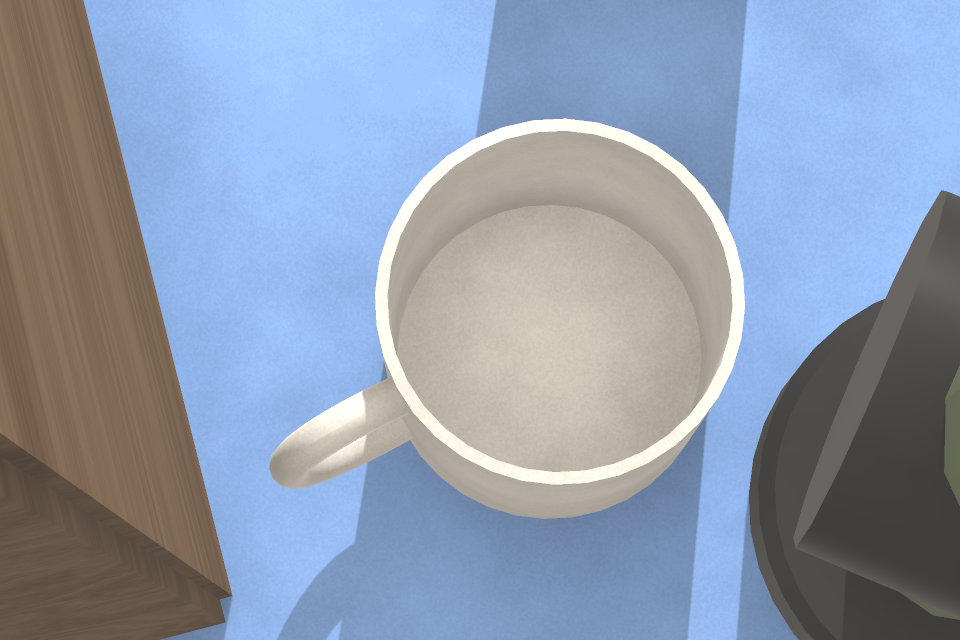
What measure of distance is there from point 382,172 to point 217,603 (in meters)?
0.127

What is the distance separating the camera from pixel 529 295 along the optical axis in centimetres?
83.9

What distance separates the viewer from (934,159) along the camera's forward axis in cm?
84.9

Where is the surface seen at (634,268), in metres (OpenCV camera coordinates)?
(0.042, -0.014, 0.840)

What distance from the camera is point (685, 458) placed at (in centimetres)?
83.7

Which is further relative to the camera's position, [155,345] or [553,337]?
[553,337]

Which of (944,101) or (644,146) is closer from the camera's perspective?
(644,146)

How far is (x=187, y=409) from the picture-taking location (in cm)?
83.9

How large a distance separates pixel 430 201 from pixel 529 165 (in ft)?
0.124

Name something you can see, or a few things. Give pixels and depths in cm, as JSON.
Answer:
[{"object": "mug", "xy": [542, 324], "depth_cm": 83.8}]

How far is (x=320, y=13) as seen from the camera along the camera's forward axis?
85.4 cm

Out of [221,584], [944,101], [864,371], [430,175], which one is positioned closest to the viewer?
[864,371]

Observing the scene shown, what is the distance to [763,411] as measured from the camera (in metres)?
0.839

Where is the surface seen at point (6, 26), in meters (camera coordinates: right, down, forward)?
(-0.091, -0.056, 0.593)

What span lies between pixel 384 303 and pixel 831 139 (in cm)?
17.0

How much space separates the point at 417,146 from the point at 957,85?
0.491 ft

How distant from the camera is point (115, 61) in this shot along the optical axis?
0.852m

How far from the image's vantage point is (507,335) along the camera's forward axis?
2.748 feet
